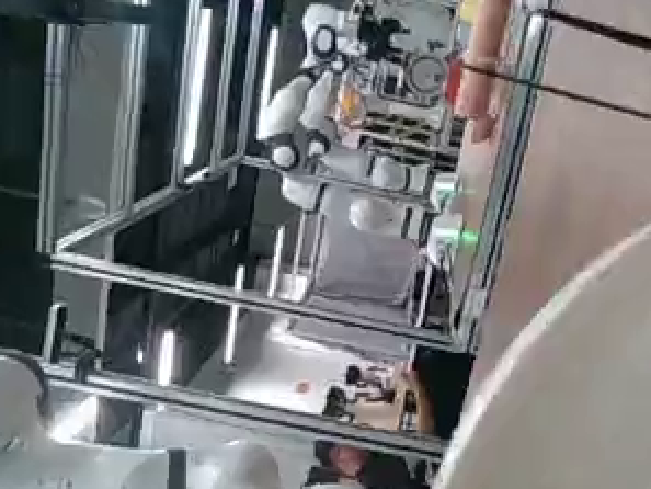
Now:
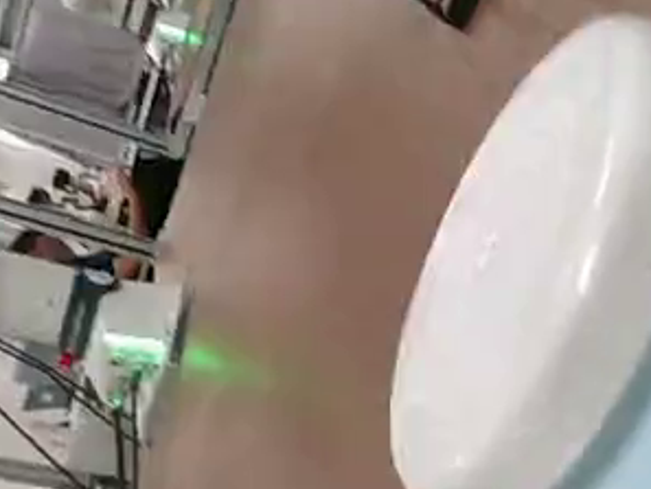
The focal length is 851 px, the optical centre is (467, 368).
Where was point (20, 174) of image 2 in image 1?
[319, 374]
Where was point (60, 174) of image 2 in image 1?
[351, 370]
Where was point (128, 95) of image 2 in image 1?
[406, 293]
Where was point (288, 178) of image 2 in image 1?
hidden
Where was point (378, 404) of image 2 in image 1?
out of view
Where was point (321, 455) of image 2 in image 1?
out of view
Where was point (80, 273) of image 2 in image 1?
out of view
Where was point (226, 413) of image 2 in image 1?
out of view
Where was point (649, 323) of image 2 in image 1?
out of view
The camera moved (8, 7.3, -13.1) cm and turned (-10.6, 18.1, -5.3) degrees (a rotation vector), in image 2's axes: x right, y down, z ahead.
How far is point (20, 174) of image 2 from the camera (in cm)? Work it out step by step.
Same point in image 1: (319, 374)
Lens distortion: small
Without the rotation = (319, 374) rotated by (10.6, -18.1, 5.3) degrees = (17, 176)
Shift in x = 17 − 20 = -3 px, too small to triangulate
Estimated depth ≈ 612.4 cm
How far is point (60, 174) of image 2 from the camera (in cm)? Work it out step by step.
Same point in image 1: (351, 370)
Lens distortion: small
Without the rotation = (351, 370) rotated by (10.6, -18.1, 5.3) degrees = (57, 176)
Shift in x = 57 − 60 = -3 px, too small to triangulate
Estimated depth ≈ 628.6 cm
